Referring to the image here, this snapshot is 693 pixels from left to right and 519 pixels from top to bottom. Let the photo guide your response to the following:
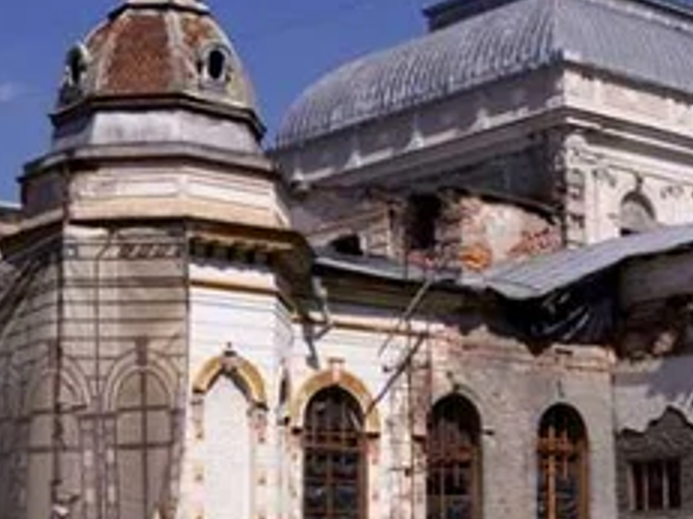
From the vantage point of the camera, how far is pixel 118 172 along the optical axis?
25.8 metres

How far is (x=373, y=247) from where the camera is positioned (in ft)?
112

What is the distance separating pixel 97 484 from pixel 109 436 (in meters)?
0.61

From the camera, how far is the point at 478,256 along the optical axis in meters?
34.4

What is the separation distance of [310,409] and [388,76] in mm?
16040

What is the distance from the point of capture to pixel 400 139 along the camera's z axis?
40.9 m

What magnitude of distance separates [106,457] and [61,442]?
1.89 feet

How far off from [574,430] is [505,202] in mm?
5862

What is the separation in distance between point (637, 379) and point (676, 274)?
1.74m

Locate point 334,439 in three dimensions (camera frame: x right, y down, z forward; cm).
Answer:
(-16, 248, 2794)

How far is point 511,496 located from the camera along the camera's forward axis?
1170 inches

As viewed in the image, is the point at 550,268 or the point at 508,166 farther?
the point at 508,166

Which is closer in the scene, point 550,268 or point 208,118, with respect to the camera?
point 208,118

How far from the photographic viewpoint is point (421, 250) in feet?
113

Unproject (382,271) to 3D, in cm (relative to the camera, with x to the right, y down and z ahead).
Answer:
(51, 17, 2862)

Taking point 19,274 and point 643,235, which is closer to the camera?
point 19,274

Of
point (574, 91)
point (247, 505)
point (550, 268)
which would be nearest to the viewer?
point (247, 505)

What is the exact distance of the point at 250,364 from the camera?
84.8ft

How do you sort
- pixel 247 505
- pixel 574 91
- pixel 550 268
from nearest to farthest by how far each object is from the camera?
1. pixel 247 505
2. pixel 550 268
3. pixel 574 91

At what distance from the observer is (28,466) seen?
2498 cm

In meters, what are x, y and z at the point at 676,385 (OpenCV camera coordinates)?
(4.99, 1.90, 30.55)

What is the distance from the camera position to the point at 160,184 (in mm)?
25672

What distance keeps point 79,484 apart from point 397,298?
6.13 metres
